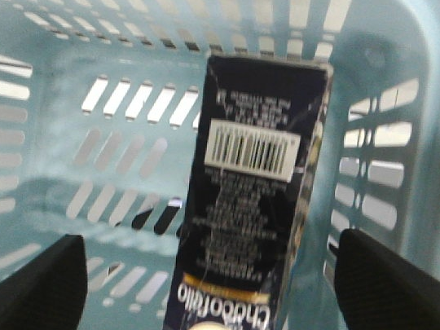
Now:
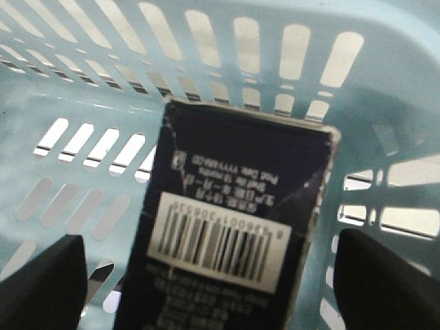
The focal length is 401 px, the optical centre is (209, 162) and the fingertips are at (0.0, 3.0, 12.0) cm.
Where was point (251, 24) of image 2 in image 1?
out of view
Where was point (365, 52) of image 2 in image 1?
[356, 2]
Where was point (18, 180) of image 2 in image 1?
[71, 132]
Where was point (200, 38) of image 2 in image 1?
out of view
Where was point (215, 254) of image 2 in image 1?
[250, 157]
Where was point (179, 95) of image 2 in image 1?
[205, 48]
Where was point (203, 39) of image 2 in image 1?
out of view
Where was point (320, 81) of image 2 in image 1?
[323, 27]
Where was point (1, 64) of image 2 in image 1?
[48, 32]
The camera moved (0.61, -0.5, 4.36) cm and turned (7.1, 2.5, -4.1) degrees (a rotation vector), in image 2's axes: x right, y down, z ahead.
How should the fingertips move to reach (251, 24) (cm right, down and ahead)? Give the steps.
Match in image 1: out of view, so can't triangulate
Estimated depth ≈ 13.0 cm
Right of the camera = (x - centre x) × depth / focal length = (251 - 209) × 13.0 / 401 = 1.4 cm
Down from the camera = (y - centre y) × depth / focal length = (24 - 162) × 13.0 / 401 = -4.5 cm
Offset = (right, down, depth) - fingertips = (1.4, -4.5, 13.0) - (0.0, 3.0, 12.0) = (1.4, -7.5, 1.0) cm
Would closing now pinch that exact spot? no
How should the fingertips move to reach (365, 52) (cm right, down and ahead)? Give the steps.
Match in image 1: (356, 2)
Lens distortion: small
Without the rotation = (356, 2) rotated by (-7.1, -2.5, 4.1) degrees = (340, 69)
Shift in x = 340 - 365 = -25 px
Pixels from centre = 340 - 209 = 131 px
Depth = (focal length × move right - pixels from centre × move ahead) / shift = (401 × 0.61 - 131 × 4.36) / (-25) = (244.61 - 571.16) / (-25) = -326.55 / (-25) = 13.1 cm
Right of the camera = (x - centre x) × depth / focal length = (365 - 209) × 13.1 / 401 = 5.1 cm
Down from the camera = (y - centre y) × depth / focal length = (52 - 162) × 13.1 / 401 = -3.6 cm
Offset = (right, down, depth) - fingertips = (5.1, -3.6, 13.1) - (0.0, 3.0, 12.0) = (5.1, -6.6, 1.1) cm
Would closing now pinch that exact spot? no
